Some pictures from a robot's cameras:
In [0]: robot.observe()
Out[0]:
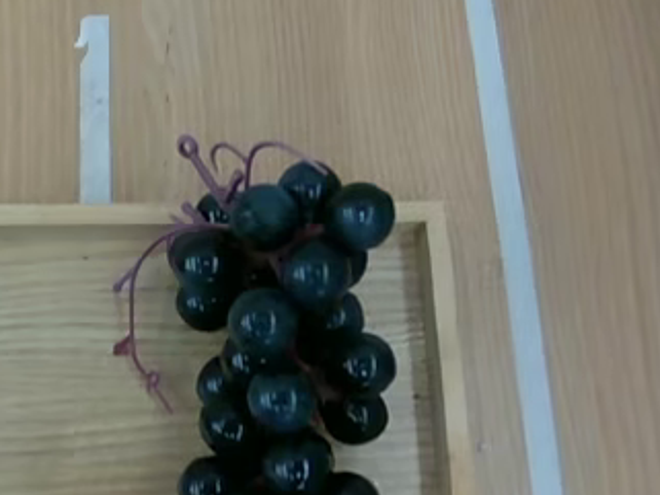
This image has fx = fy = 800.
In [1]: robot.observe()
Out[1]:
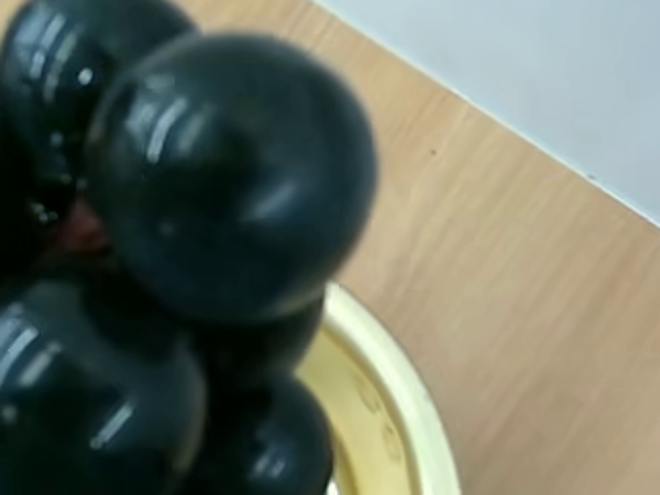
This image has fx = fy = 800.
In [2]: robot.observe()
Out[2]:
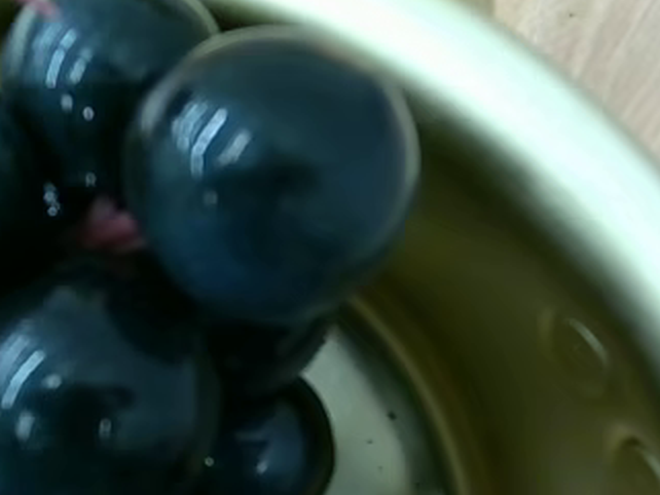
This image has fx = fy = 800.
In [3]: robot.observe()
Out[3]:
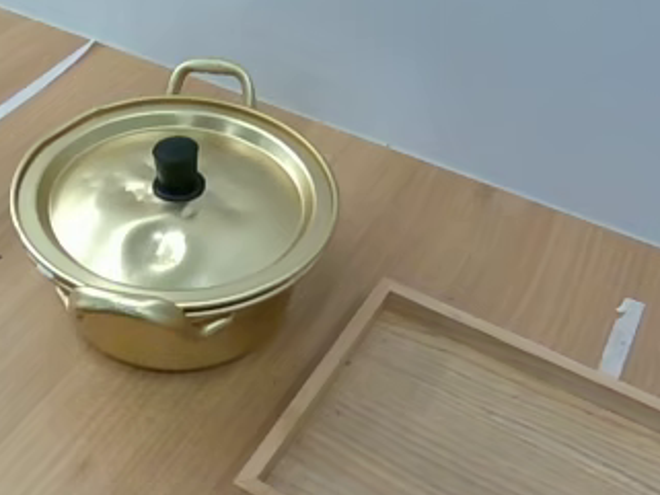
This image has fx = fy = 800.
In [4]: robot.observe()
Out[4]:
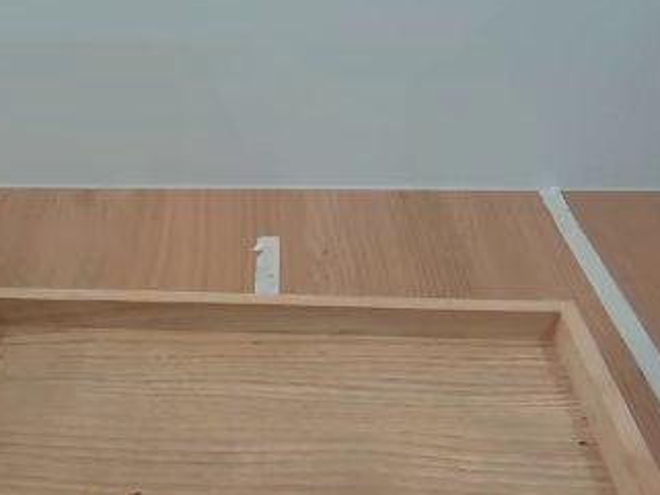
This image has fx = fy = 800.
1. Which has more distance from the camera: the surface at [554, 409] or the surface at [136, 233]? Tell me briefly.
The surface at [136, 233], I'd say.
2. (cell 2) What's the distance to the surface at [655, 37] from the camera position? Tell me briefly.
It's about 6.1in away.
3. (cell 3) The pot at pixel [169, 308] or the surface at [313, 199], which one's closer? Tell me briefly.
The pot at pixel [169, 308] is closer to the camera.
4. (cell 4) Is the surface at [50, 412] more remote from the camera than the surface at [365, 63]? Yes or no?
No.
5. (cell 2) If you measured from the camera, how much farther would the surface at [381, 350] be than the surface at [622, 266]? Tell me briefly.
Around 2.3in, I think.
